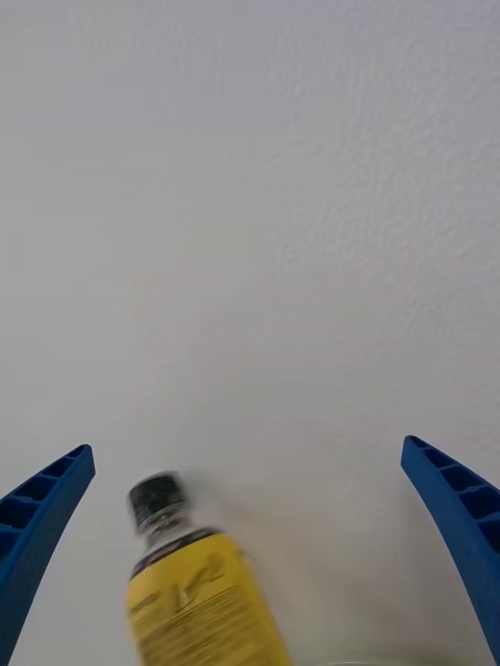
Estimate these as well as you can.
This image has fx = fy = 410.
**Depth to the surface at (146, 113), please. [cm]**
25.0cm

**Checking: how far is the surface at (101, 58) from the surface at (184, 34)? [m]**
0.060m

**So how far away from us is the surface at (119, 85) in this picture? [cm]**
25.4cm

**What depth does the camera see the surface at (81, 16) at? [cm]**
26.1cm

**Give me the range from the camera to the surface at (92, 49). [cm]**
25.9cm

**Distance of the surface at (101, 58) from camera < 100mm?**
no

